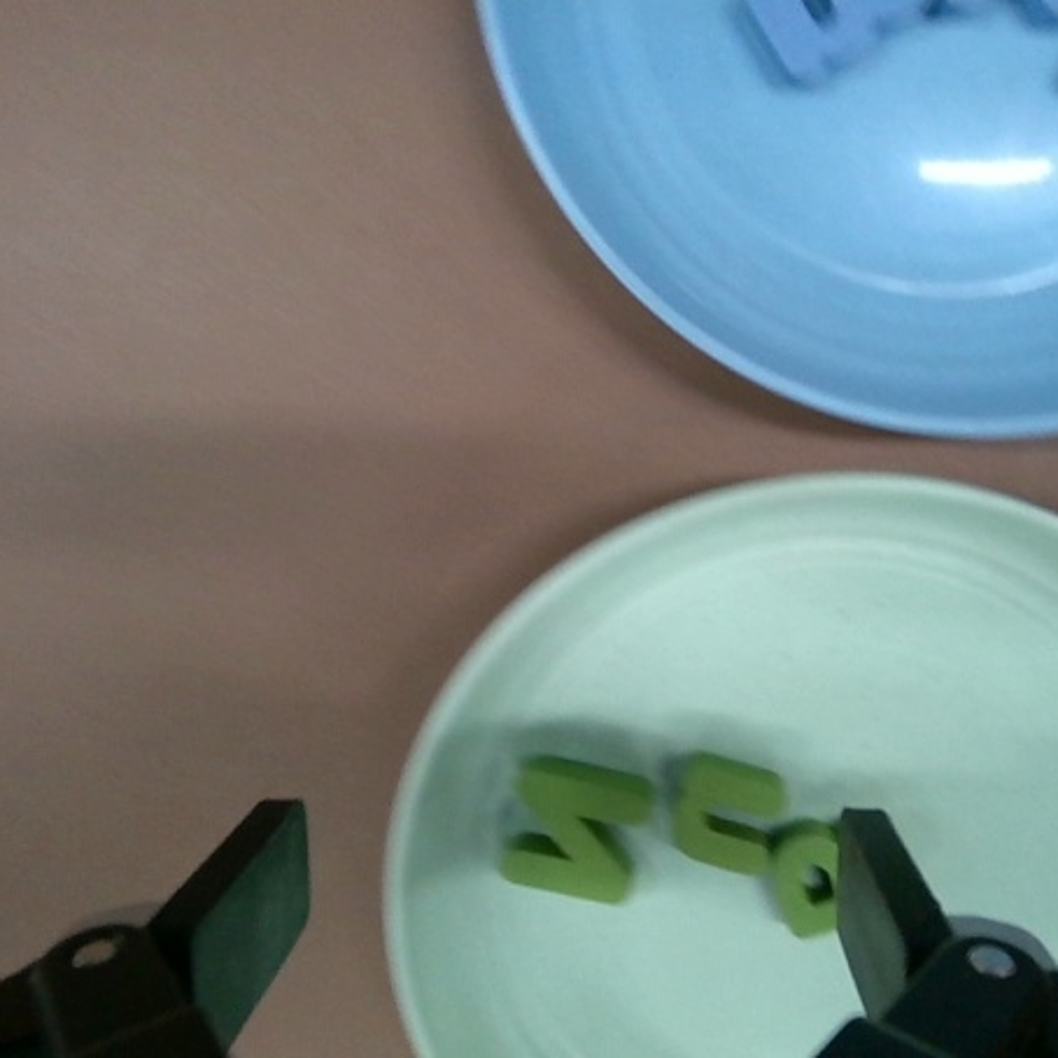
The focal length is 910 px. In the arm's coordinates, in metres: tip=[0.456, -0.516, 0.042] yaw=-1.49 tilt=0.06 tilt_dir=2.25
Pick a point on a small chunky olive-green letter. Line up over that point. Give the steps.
Small chunky olive-green letter: pixel (581, 861)
Spot straight below the gripper: (597, 752)
Offset right in the picture ≈ -0.004 m
Offset up in the picture ≈ -0.024 m
Picture right, in the arm's axes = (cos(yaw), sin(yaw)) = (cos(-1.49), sin(-1.49)) = (0.081, -0.997)
Picture up, in the arm's axes = (-sin(yaw), cos(yaw)) = (0.997, 0.081)
Move = offset right * picture right + offset up * picture up = -0.004 * (0.081, -0.997) + (-0.024) * (0.997, 0.081) = (-0.024, 0.002) m
Target = tip + move = (0.456, -0.516) + (-0.024, 0.002) = (0.432, -0.514) m
Distance to move = sqrt((-0.024)^2 + 0.002^2) = 0.024 m
Lined up to begin with (within 0.02 m)? 0.024 >= 0.02, so no
